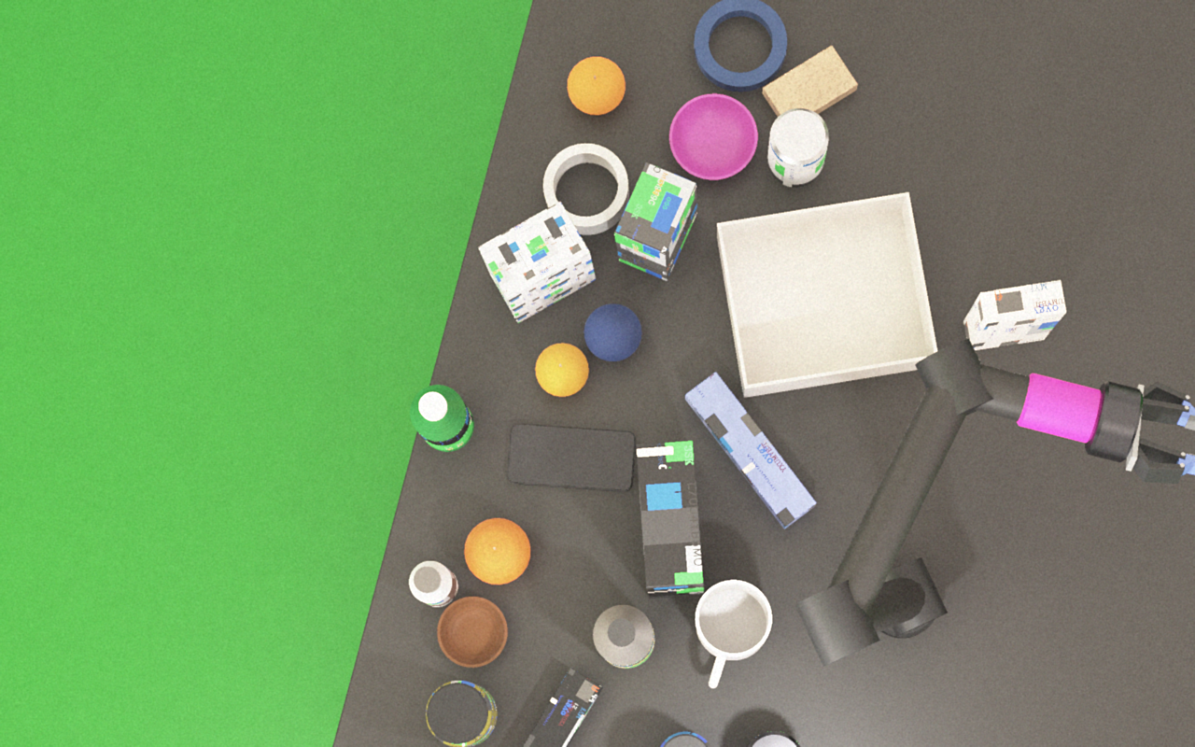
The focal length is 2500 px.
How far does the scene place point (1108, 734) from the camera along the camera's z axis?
9.272 feet

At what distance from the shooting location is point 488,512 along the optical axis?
2.894 metres

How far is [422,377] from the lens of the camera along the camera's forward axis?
3733 millimetres

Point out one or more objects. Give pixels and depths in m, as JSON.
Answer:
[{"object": "bin", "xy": [825, 294], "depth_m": 2.912}, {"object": "box", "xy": [1015, 315], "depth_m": 2.715}]

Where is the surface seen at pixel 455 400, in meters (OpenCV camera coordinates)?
(-0.159, 0.030, 2.786)

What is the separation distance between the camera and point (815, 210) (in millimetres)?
2858

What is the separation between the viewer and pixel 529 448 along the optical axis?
2.895m

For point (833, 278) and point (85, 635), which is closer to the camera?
point (833, 278)

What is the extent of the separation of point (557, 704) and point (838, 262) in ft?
1.994

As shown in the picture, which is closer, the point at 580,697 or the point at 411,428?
the point at 580,697

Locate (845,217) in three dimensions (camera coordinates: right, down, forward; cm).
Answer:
(29.0, -18.3, 291.9)

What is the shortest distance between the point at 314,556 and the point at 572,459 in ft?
3.000

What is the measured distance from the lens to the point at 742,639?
2855 millimetres

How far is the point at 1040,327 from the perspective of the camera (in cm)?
279.6

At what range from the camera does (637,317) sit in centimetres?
288.3

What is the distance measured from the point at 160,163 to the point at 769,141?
1286 millimetres

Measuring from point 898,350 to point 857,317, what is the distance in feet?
0.200

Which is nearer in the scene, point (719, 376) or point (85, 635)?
point (719, 376)
